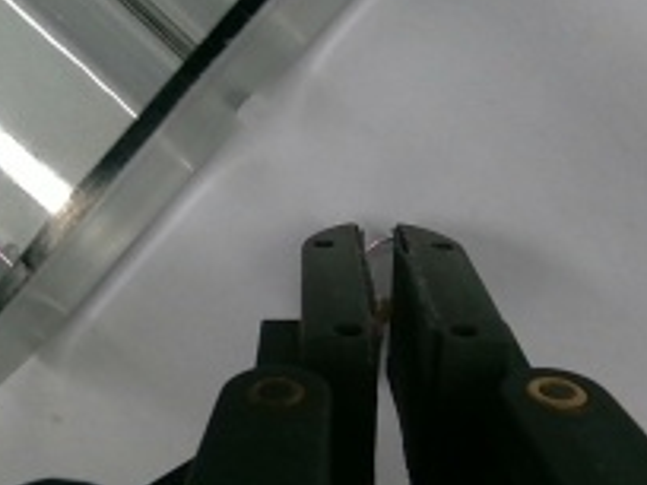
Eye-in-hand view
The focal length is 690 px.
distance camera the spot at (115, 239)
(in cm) ~10.3 cm
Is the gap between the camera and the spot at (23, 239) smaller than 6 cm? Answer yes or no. no
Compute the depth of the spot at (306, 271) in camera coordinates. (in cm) ~8.7 cm
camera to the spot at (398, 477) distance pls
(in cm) ~11.3 cm
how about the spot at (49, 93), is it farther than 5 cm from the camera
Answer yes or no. yes
